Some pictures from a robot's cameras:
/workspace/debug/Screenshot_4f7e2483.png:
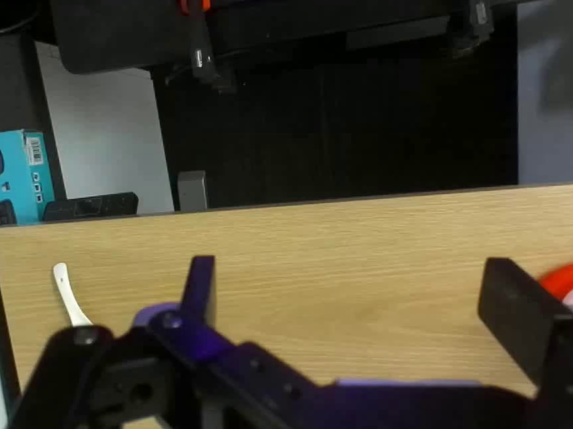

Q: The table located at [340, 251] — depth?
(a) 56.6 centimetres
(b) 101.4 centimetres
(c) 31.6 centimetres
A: a
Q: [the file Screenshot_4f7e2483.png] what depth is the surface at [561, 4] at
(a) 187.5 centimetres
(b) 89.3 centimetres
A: b
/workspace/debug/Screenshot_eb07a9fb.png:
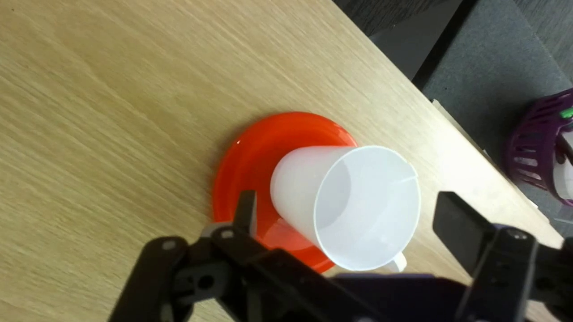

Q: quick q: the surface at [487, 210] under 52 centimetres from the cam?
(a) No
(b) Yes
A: b
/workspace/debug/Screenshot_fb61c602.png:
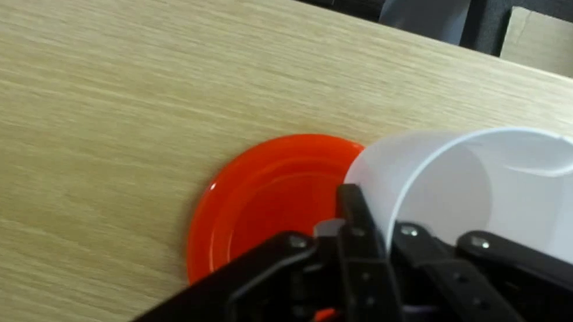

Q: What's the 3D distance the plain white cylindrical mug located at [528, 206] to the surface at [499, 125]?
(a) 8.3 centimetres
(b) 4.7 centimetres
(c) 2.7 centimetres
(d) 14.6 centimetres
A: a
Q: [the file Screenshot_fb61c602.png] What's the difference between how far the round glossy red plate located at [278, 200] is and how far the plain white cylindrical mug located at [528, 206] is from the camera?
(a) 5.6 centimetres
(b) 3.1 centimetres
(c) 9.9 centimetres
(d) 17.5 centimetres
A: a
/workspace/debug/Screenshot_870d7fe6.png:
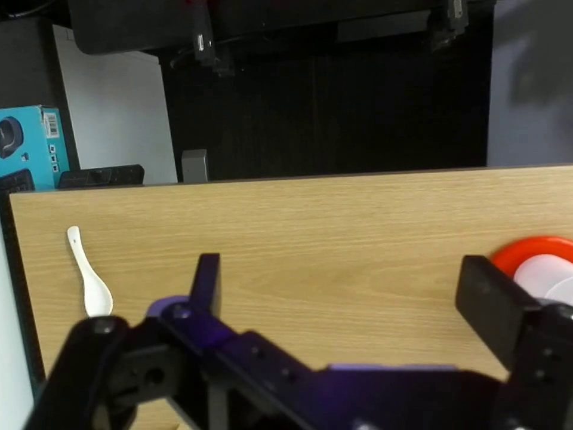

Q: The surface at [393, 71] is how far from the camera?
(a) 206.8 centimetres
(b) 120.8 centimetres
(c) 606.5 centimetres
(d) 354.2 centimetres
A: b
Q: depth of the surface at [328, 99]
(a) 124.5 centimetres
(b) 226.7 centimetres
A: a
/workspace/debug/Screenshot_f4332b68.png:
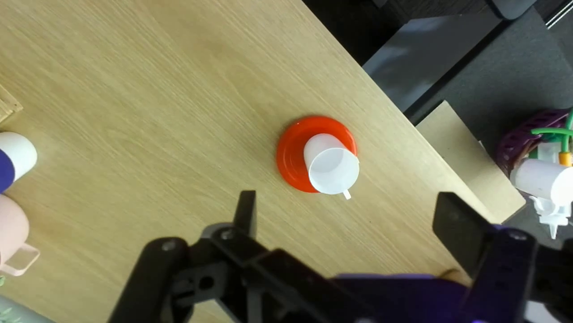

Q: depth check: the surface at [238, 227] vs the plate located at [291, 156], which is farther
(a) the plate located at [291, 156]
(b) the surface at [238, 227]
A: a
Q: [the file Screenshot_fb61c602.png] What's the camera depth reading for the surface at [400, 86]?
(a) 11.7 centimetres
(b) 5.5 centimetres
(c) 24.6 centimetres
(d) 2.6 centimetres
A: c
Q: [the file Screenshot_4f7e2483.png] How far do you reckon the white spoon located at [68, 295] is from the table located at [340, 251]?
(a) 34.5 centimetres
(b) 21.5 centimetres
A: a
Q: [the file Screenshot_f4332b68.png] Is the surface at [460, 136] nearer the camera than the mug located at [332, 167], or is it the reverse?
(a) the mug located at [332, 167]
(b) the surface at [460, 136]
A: a
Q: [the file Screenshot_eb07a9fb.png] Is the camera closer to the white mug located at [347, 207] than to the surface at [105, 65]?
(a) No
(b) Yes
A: a
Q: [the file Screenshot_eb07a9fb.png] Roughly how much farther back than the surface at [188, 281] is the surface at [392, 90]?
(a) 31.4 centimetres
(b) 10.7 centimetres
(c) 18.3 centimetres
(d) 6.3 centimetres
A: c
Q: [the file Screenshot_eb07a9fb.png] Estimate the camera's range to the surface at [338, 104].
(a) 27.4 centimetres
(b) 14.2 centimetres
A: a
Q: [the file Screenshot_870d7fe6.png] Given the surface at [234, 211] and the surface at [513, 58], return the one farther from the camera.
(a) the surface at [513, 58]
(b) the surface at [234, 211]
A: a
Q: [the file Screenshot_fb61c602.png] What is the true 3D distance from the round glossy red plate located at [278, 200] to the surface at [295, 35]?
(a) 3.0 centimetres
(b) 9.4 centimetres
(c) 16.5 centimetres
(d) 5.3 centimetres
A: b
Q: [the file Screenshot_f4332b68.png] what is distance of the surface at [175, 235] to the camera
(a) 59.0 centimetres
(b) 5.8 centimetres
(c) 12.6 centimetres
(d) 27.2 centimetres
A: a
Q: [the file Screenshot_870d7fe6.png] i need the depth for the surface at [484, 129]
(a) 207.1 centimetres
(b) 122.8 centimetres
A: b
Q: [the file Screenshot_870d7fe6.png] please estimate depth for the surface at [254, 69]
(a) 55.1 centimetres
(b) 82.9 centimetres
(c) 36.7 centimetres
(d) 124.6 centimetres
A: d
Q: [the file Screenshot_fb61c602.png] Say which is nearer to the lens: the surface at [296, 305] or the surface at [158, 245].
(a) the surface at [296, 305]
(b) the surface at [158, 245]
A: a
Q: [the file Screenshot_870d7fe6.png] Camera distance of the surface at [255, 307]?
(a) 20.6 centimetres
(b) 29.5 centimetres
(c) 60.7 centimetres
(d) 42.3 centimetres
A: c
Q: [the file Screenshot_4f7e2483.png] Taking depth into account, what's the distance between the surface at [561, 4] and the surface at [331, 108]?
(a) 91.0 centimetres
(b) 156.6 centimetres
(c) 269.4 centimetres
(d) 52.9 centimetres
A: d
